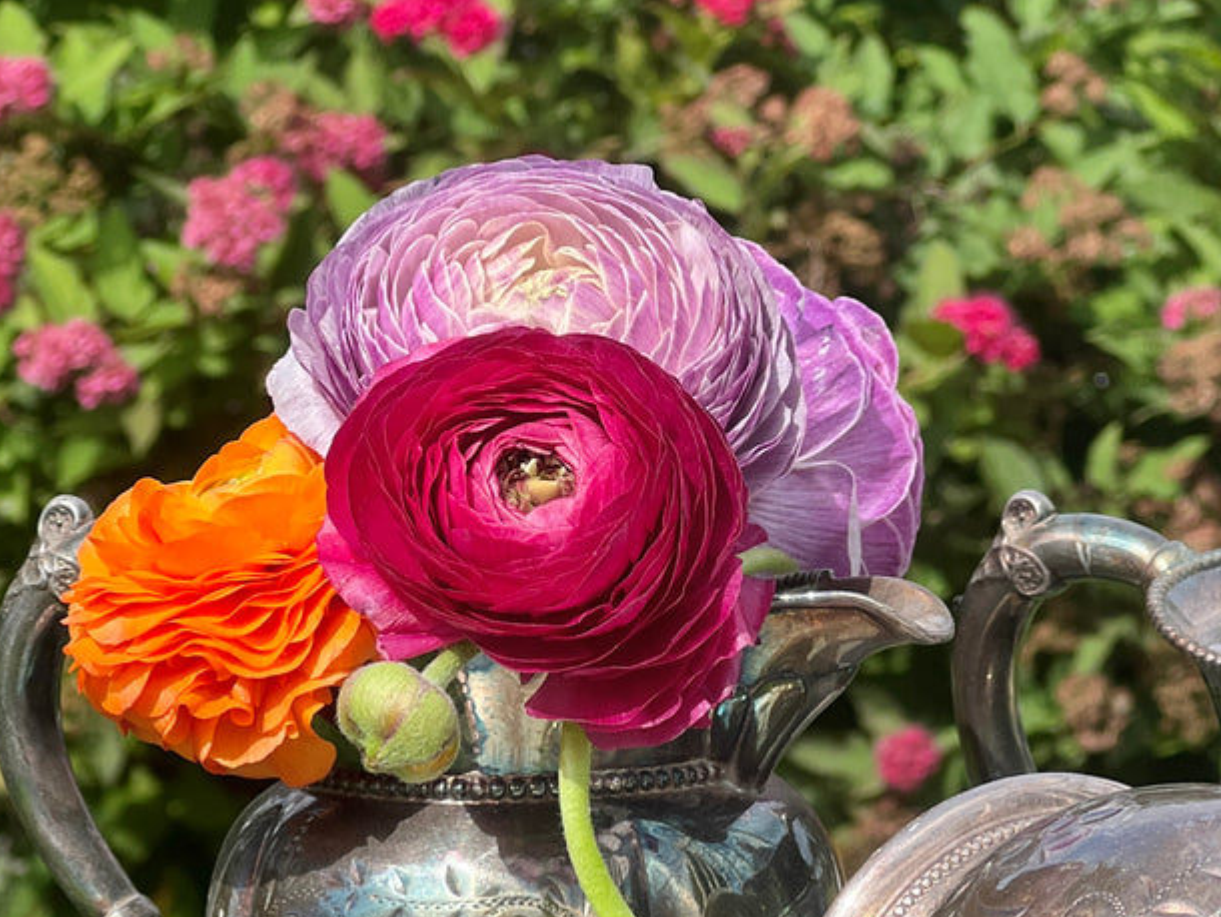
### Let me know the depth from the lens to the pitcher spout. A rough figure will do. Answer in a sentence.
Measured from the camera, the pitcher spout is 61 centimetres away.

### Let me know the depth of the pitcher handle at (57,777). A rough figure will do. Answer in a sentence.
Measured from the camera, the pitcher handle at (57,777) is 63 centimetres away.

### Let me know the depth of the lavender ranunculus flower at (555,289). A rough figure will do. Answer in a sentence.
Measured from the camera, the lavender ranunculus flower at (555,289) is 55 centimetres away.

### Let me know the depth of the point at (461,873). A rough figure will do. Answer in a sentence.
Measured from the camera, the point at (461,873) is 57 centimetres away.

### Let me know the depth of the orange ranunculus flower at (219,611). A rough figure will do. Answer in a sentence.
Measured from the camera, the orange ranunculus flower at (219,611) is 56 centimetres away.

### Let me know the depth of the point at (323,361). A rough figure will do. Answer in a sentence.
Measured from the camera, the point at (323,361) is 56 centimetres away.

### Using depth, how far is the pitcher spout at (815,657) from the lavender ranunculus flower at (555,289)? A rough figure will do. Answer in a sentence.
The Euclidean distance from the pitcher spout at (815,657) to the lavender ranunculus flower at (555,289) measures 9 centimetres.

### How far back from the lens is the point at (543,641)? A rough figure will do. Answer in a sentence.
Looking through the camera, the point at (543,641) is about 53 centimetres away.

